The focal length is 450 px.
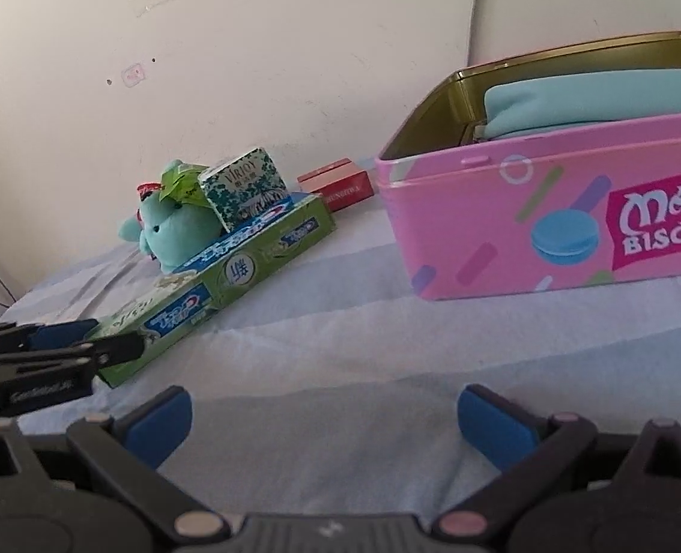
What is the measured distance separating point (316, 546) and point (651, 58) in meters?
0.474

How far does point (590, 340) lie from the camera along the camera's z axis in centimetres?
15.0

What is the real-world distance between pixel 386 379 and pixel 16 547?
0.153 m

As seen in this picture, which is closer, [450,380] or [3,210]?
[450,380]

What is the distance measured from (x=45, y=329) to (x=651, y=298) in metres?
0.351

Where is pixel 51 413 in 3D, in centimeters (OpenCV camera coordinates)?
(-20.8, 9.8, 26.3)

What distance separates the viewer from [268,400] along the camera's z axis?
19.6cm

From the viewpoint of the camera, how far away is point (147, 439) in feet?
0.313

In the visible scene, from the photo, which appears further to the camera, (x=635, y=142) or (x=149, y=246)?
(x=149, y=246)

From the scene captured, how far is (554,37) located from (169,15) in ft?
1.445

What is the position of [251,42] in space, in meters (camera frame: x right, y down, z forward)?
(-0.099, -0.266, 0.453)

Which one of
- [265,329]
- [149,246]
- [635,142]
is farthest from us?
[149,246]

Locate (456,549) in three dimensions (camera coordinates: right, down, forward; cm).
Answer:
(1.6, 3.7, 5.1)

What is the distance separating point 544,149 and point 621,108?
0.104 meters

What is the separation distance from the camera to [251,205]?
1.122 feet

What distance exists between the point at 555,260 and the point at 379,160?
0.284 feet

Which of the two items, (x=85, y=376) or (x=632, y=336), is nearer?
(x=632, y=336)

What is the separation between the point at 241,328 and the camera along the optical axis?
0.864ft

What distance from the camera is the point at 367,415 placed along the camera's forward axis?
167 millimetres

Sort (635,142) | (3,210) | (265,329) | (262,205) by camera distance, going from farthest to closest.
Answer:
(3,210), (262,205), (265,329), (635,142)

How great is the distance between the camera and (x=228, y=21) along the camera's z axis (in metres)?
0.441

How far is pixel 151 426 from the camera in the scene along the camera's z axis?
9.7 cm

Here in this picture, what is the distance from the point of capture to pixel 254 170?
33.4cm
